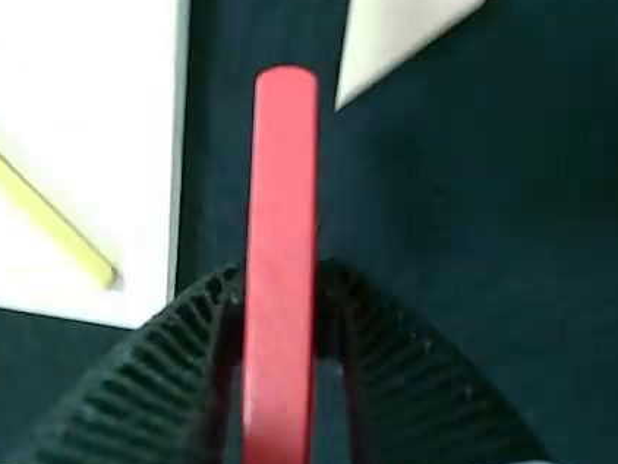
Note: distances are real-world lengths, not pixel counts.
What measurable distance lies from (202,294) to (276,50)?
52 mm

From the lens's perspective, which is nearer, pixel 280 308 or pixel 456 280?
pixel 280 308

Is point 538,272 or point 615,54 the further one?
point 538,272

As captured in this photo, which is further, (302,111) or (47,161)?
(47,161)

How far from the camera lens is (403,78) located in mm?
135

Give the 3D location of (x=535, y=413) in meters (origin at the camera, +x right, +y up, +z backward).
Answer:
(0.062, -0.050, -0.186)

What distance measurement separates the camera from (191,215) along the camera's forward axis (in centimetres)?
15.9

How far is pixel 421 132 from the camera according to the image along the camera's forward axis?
142 millimetres

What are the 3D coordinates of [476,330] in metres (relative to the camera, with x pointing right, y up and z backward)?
(0.043, -0.025, -0.171)

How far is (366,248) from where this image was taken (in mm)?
160

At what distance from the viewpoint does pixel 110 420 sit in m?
0.09

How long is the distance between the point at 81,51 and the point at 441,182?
8.2 cm

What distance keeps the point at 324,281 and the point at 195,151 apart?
0.155 ft

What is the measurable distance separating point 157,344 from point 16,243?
3.09 inches

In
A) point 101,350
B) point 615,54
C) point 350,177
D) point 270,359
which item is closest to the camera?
point 270,359

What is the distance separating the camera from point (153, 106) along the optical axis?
0.14 metres

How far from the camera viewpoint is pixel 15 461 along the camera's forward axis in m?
0.08

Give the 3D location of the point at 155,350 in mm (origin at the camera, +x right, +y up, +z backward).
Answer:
(-23, -18, -103)

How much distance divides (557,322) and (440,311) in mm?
29

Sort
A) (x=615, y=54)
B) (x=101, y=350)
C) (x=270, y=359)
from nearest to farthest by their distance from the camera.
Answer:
1. (x=270, y=359)
2. (x=615, y=54)
3. (x=101, y=350)

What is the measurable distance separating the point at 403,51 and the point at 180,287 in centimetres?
8.5

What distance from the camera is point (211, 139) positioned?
14.7 cm

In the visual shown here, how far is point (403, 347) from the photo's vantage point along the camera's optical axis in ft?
0.34
